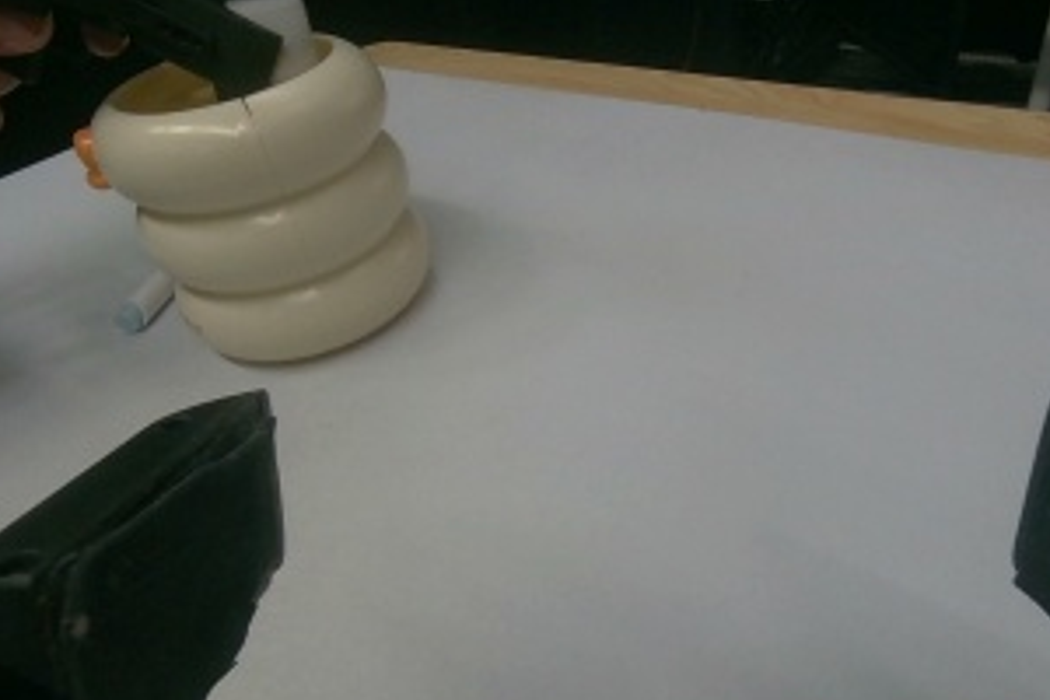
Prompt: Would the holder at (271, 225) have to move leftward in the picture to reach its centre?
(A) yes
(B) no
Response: (B) no

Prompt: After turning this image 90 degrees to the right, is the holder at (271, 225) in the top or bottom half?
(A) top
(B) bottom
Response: (A) top

